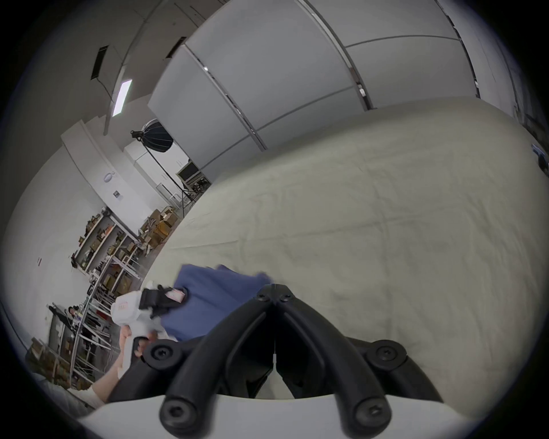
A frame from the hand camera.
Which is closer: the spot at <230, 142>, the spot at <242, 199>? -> the spot at <242, 199>
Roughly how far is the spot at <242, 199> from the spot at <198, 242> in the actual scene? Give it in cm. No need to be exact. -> 26 cm
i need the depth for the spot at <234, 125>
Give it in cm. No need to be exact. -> 137 cm
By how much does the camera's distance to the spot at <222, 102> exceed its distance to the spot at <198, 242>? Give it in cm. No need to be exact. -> 59 cm
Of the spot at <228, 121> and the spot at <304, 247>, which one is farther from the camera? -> the spot at <228, 121>
